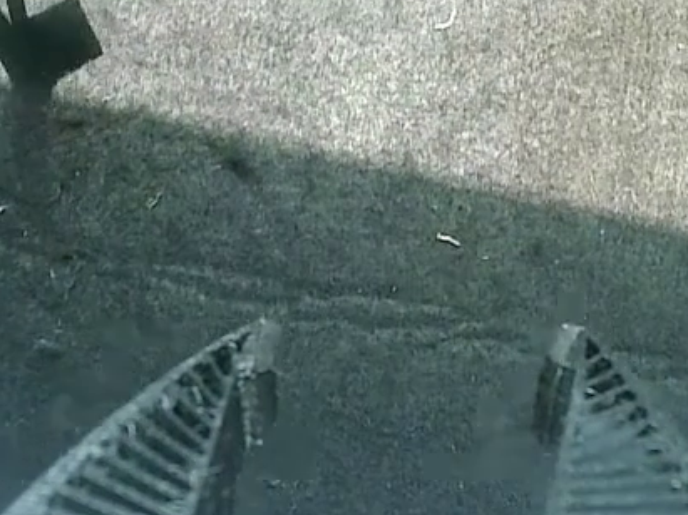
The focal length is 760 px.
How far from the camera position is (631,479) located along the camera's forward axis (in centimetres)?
9.7

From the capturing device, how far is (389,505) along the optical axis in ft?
0.740

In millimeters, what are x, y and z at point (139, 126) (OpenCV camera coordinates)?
(-67, -43, 244)

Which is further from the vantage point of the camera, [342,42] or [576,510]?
[342,42]

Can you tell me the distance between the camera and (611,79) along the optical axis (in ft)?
0.808

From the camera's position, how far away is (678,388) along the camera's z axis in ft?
0.758

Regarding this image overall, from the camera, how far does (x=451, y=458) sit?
0.747ft

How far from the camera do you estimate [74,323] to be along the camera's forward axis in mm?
234

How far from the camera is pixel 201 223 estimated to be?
239 millimetres

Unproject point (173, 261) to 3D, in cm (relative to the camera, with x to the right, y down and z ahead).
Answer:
(-5.4, 0.1, 23.7)

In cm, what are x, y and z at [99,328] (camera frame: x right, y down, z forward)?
(-7.6, 2.2, 23.3)

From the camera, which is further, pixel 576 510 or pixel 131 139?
pixel 131 139

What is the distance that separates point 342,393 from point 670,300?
4.04 inches

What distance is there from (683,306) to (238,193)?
0.140m

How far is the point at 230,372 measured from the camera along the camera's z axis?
0.399 ft

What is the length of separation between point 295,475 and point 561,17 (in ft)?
0.551

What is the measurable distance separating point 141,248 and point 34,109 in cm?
6.1

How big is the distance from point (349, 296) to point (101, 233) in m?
0.081

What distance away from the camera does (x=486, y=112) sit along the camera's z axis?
0.801ft

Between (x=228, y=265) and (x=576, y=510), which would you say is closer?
(x=576, y=510)

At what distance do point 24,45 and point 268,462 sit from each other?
0.159 meters
